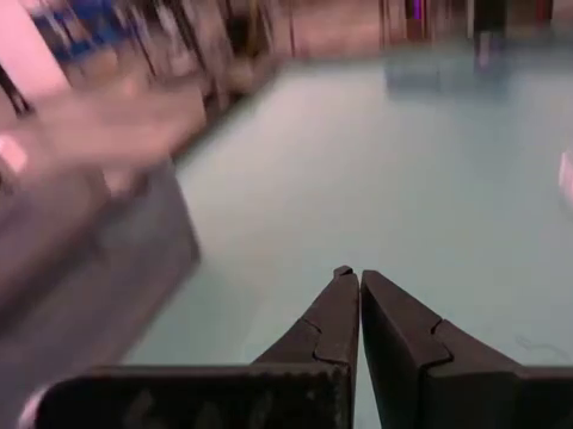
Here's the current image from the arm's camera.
Camera-to-surface at [454, 304] range? In centimetres, please.
20.9
Camera-to-surface at [240, 324] range? In centimetres, please.
24.3
Camera-to-surface at [186, 324] range? In centimetres, please.
25.6
